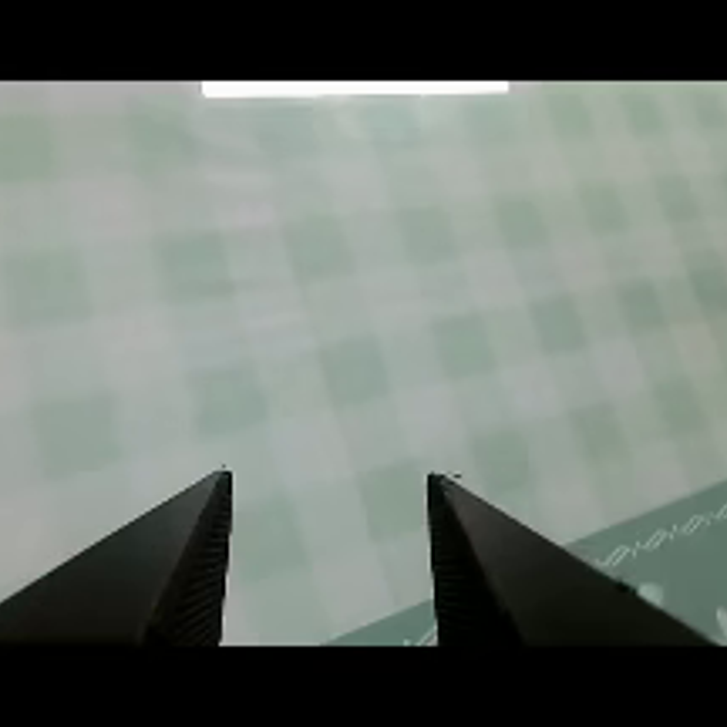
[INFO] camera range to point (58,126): 17.0 inches
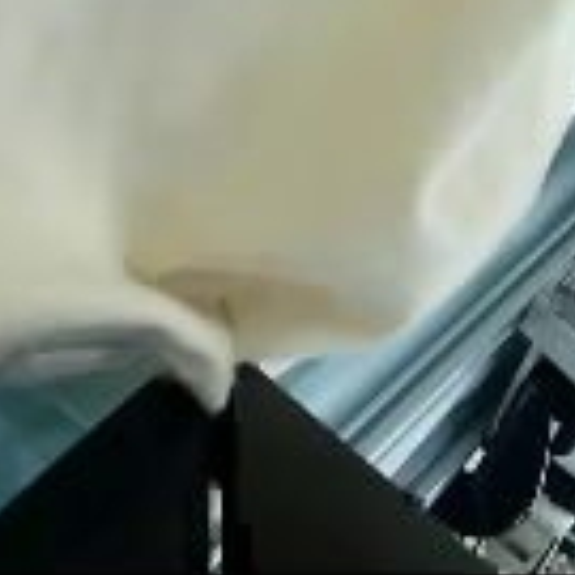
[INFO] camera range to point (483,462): 22.2 inches
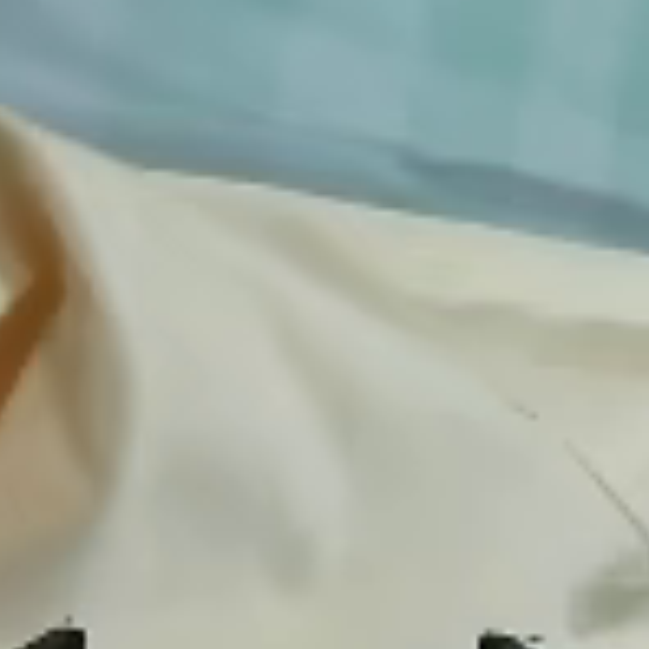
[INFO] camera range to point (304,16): 10.8 inches
